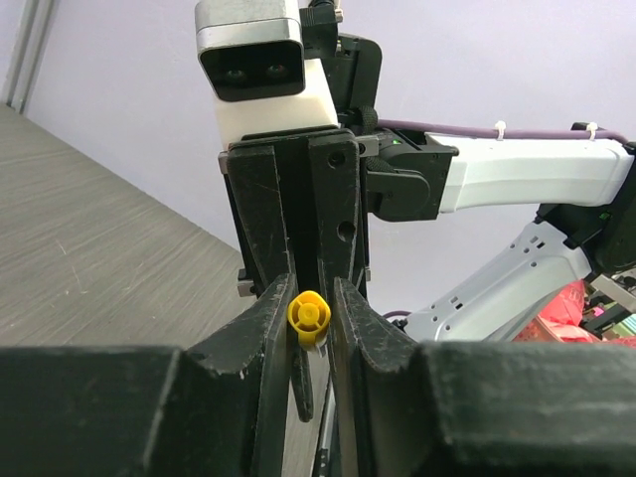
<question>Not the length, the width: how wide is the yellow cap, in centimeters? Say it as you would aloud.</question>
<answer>One centimetre</answer>
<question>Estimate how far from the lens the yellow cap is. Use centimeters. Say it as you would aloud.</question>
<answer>Eleven centimetres</answer>
